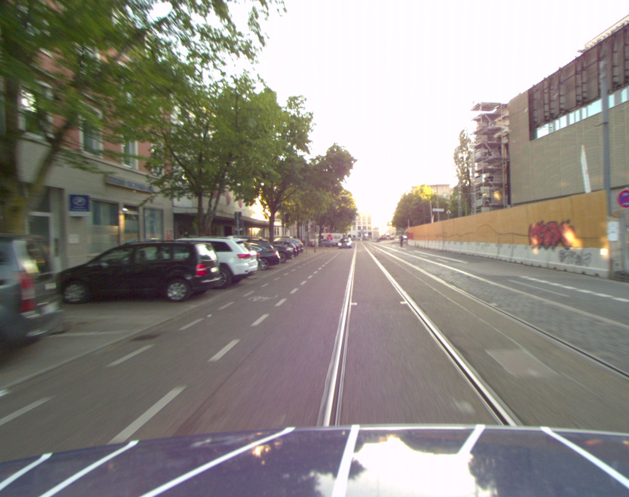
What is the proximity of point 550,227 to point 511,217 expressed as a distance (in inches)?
164

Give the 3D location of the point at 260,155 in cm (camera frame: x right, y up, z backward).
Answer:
(-229, 415, -1683)

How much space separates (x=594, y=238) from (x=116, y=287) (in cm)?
1528

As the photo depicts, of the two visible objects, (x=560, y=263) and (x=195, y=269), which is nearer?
(x=195, y=269)

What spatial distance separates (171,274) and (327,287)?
4809mm

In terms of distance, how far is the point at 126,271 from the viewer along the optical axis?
413 inches

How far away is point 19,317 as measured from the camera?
524cm

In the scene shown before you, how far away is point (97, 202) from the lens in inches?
653

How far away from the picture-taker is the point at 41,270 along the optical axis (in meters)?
6.14

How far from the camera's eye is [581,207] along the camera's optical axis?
12.6 meters

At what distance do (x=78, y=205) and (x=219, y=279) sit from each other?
290 inches

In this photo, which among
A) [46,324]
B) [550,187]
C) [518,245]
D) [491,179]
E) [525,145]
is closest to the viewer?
[46,324]

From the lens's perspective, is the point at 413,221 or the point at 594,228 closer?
the point at 594,228

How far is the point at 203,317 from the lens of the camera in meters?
9.17

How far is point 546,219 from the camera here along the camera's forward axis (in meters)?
15.3

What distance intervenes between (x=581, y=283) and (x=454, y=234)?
67.5 feet

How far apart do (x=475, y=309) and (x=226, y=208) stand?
26.1 m

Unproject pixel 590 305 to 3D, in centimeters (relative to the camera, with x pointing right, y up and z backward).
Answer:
(627, -130, -768)

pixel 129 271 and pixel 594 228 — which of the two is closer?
pixel 129 271

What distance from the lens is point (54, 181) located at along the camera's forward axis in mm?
14360

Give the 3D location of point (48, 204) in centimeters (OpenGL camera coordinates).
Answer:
(-959, 164, -1480)

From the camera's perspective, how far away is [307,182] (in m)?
23.8

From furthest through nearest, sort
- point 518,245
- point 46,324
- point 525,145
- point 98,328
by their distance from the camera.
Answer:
point 525,145
point 518,245
point 98,328
point 46,324
